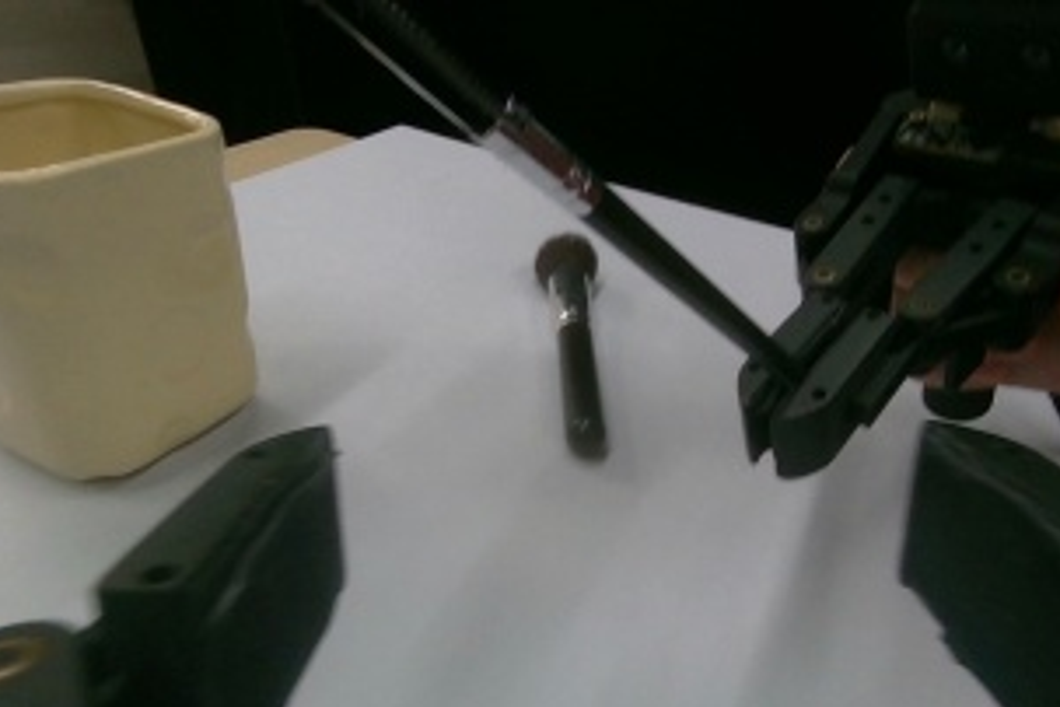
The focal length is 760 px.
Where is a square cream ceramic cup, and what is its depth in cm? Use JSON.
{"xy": [47, 190], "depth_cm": 19.6}
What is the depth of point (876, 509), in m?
0.29
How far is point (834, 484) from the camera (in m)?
0.30
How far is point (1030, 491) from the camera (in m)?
0.08
